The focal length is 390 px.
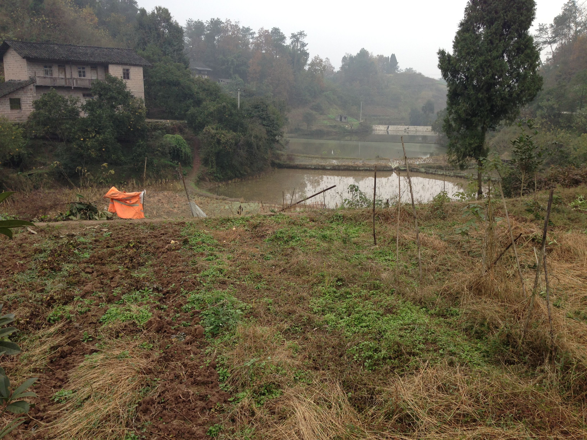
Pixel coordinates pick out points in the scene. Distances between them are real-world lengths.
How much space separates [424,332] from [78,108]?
20.9m

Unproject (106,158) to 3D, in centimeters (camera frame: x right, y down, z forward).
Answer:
(-906, -295, 1889)

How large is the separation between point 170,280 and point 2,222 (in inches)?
162

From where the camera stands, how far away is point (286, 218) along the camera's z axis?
8.55 meters

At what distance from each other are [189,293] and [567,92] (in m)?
26.5

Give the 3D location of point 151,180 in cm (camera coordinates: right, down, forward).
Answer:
(-732, -205, 2011)

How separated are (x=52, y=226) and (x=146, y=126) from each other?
14531 millimetres

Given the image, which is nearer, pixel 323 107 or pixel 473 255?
pixel 473 255

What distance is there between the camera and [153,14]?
30672mm

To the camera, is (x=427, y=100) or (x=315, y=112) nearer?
(x=315, y=112)

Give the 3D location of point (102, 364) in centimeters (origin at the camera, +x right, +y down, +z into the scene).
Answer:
(-177, 134, 363)

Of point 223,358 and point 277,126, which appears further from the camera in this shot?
point 277,126

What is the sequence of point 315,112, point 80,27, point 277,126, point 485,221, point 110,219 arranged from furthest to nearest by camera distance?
point 315,112
point 80,27
point 277,126
point 110,219
point 485,221

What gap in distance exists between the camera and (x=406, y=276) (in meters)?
5.49

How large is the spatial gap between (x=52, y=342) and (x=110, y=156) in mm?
16656

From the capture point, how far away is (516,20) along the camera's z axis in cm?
1130

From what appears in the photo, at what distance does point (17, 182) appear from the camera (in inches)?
634

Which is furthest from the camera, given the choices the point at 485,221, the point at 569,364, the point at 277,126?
the point at 277,126

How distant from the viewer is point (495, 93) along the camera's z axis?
11.6 metres

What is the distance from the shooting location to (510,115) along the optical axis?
12062 mm

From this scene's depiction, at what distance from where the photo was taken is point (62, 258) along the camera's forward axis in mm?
5953

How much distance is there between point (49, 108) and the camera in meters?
17.9

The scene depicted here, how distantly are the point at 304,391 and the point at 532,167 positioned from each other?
807 cm
